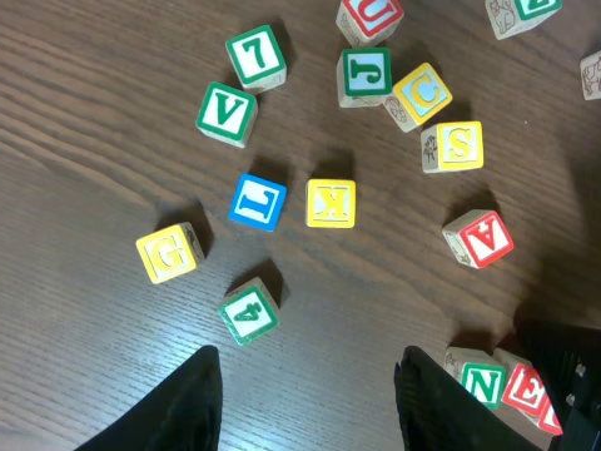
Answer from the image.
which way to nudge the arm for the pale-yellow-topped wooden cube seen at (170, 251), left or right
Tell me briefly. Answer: left
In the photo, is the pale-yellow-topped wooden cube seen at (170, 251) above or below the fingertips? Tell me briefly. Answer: In the photo, the pale-yellow-topped wooden cube seen at (170, 251) is above the fingertips.
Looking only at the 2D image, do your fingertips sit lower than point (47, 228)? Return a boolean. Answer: True.
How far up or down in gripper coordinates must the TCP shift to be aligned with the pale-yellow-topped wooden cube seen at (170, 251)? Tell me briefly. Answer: Move the gripper 2.1 inches down.
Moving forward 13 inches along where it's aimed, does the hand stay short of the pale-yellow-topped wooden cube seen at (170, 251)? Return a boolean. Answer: False
